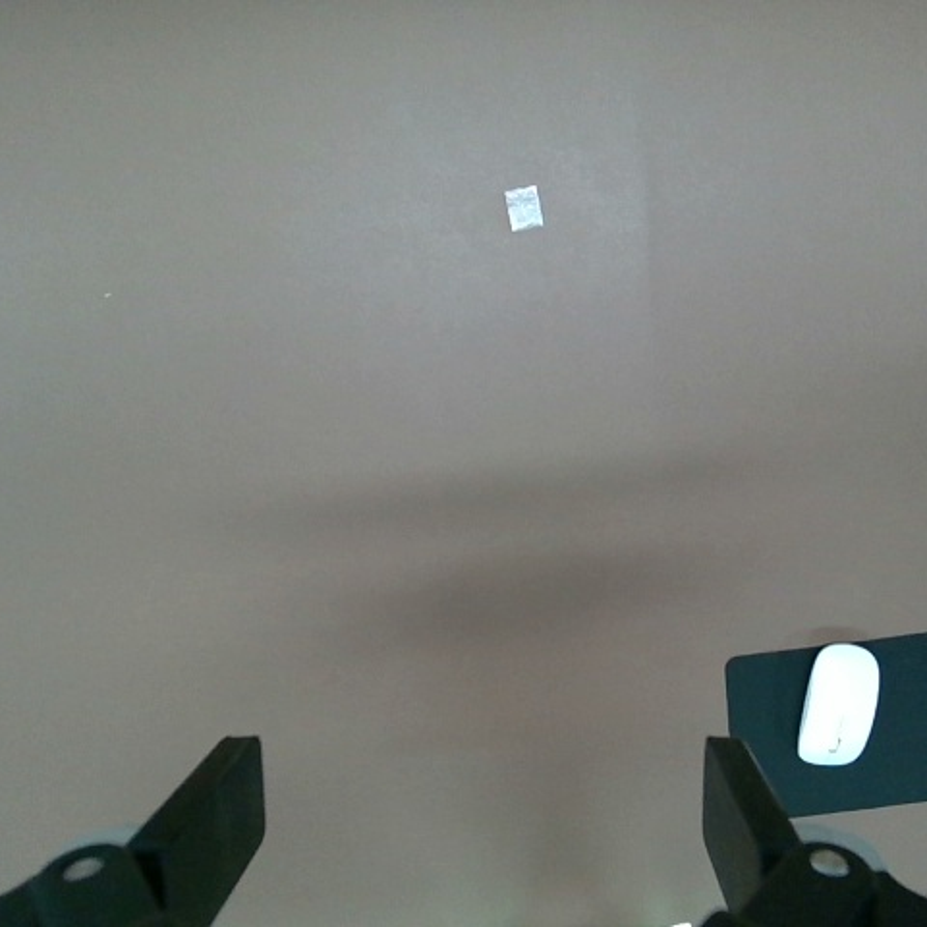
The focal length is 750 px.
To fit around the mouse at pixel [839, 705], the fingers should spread 61 millimeters.
